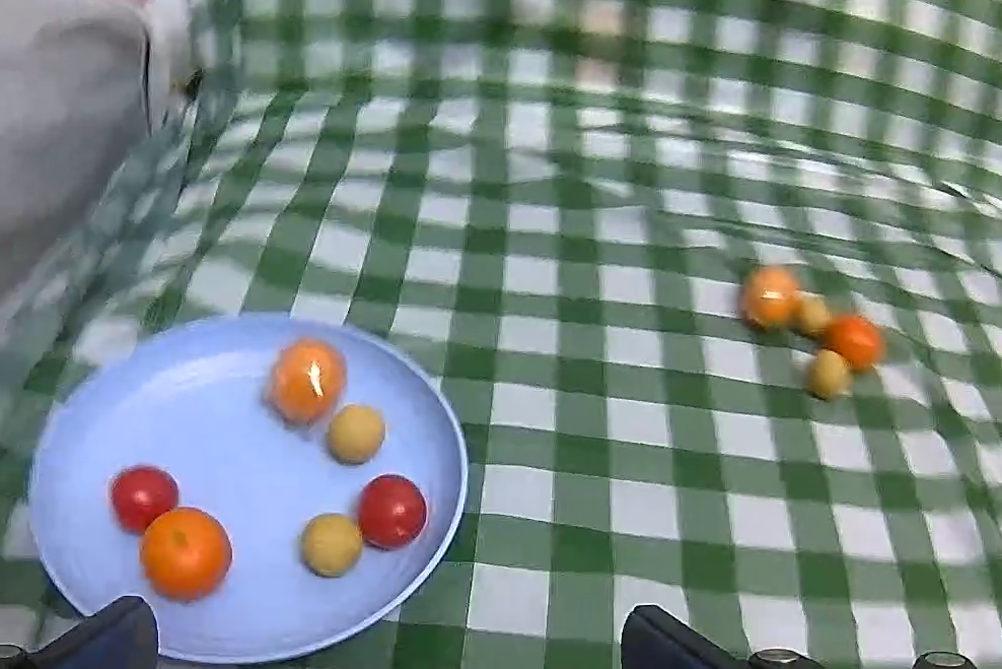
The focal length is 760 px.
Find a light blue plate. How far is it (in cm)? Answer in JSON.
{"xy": [113, 449], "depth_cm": 35.6}
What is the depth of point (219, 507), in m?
0.342
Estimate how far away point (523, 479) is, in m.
0.357
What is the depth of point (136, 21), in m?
0.502
